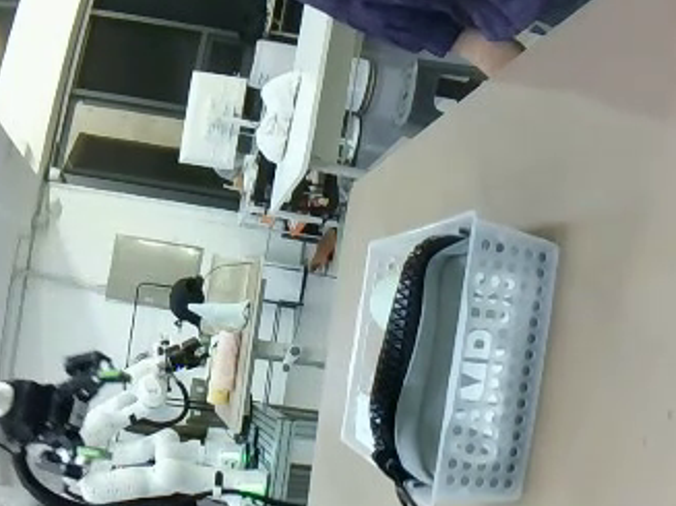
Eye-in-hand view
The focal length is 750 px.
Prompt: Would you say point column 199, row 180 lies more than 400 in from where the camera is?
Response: no

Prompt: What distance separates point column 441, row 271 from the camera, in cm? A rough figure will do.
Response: 57 cm

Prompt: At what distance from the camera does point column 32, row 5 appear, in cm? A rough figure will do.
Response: 441 cm

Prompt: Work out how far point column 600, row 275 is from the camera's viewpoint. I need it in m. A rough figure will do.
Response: 0.48 m

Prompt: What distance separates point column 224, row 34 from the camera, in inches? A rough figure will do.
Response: 186 in

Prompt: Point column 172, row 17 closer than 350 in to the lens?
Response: yes

